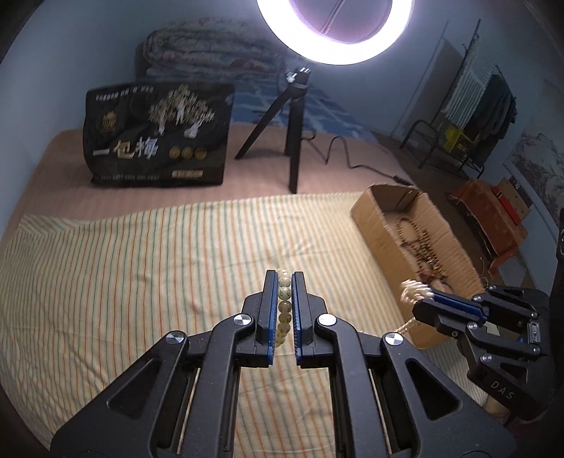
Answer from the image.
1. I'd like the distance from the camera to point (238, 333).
Looks like 7.2 centimetres.
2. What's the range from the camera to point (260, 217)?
The depth is 30.0 centimetres.
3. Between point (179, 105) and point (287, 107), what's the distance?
Estimated: 53.6 centimetres.
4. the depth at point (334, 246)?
30.1 centimetres.
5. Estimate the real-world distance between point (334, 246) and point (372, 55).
31.6 centimetres or so.
